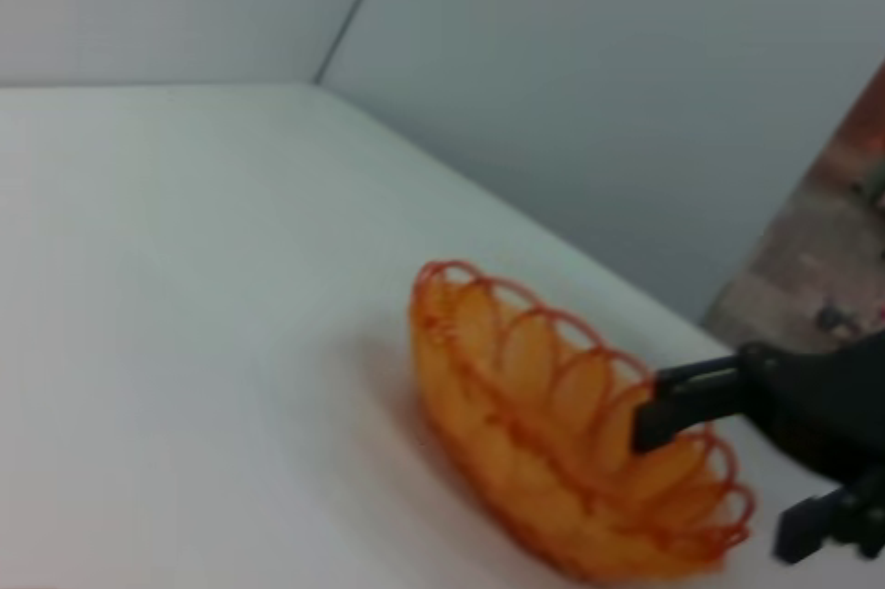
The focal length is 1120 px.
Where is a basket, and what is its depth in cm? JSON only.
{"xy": [558, 426], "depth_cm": 53.7}
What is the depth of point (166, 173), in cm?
59.5
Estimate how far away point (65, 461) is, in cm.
35.2
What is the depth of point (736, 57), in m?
0.812
